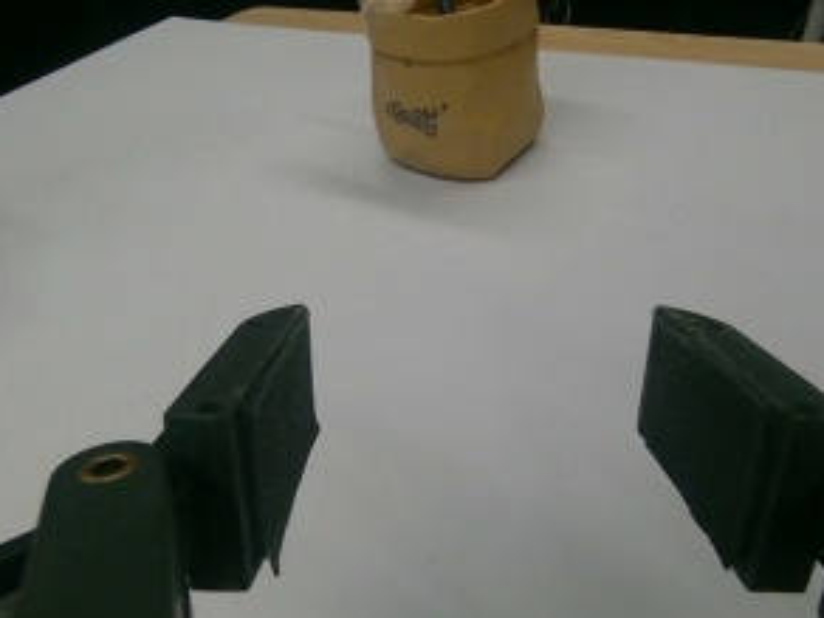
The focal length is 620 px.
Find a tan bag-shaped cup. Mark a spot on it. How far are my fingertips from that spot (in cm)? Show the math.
Where the fingertips would meet: at (479, 374), depth ≈ 11.2 cm
Tan bag-shaped cup: at (458, 100), depth ≈ 26.8 cm
Forward = object depth - fingertip depth = 26.8 - 11.2 = 15.6 cm
Right of the fingertips ≈ 0.3 cm
Down from the fingertips ≈ -11.1 cm
Total distance = sqrt(forward^2 + right^2 + down^2) = sqrt(15.6^2 + 0.3^2 + (-11.1)^2) = 19.1 cm
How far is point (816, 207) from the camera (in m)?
0.245
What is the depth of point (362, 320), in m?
0.241
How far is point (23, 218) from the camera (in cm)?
35.0
